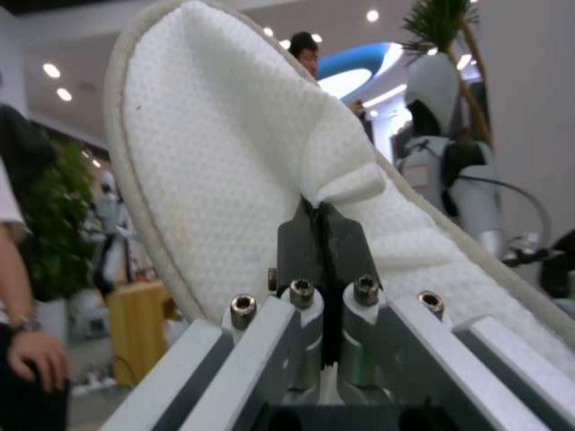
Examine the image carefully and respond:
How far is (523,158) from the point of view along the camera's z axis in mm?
1410

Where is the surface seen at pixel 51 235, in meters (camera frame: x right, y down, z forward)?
(-2.473, 0.155, 2.985)

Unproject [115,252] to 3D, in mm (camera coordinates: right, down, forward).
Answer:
(-2035, 326, 3362)

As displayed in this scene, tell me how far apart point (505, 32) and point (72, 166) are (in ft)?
13.924

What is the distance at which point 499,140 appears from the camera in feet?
5.047

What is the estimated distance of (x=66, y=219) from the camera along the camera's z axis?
3.123 meters

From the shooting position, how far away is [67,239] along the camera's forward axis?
311.3 centimetres

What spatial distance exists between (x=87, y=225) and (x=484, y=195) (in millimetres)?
3949

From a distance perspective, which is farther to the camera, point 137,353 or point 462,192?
point 137,353

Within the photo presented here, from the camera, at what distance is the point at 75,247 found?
3.203m

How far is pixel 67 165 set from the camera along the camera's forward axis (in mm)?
3441

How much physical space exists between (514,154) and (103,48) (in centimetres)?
467.1

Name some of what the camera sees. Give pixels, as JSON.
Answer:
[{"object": "slipper", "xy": [240, 156]}]

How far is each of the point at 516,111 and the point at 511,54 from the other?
206mm

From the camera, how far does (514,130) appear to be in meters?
1.441

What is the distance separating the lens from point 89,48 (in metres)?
3.900

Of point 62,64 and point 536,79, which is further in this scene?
point 62,64
